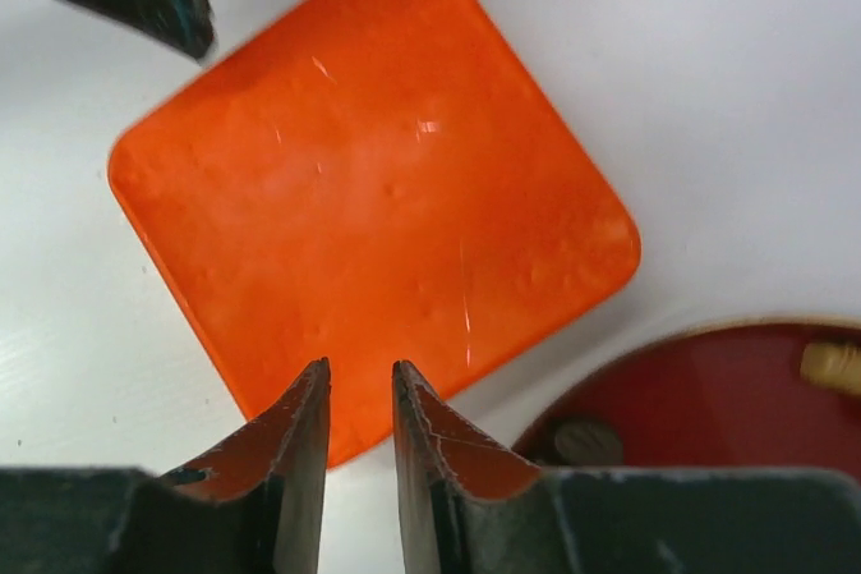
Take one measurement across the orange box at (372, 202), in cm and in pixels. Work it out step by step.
Actual size ≈ 18.1 cm
Edges: (189, 320), (542, 95)
Size in pixels = √((542 − 189)² + (320 − 95)²) = 419 px
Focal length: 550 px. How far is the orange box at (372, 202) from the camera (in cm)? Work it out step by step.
Depth = focal length × actual size ÷ size in pixels = 550 × 18.1 ÷ 419 = 23.8 cm
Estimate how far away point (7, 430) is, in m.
0.329
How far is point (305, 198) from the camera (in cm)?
24.5
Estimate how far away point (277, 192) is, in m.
0.247
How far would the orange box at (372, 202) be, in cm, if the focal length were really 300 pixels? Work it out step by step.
Depth = focal length × actual size ÷ size in pixels = 300 × 18.1 ÷ 419 = 13.0 cm
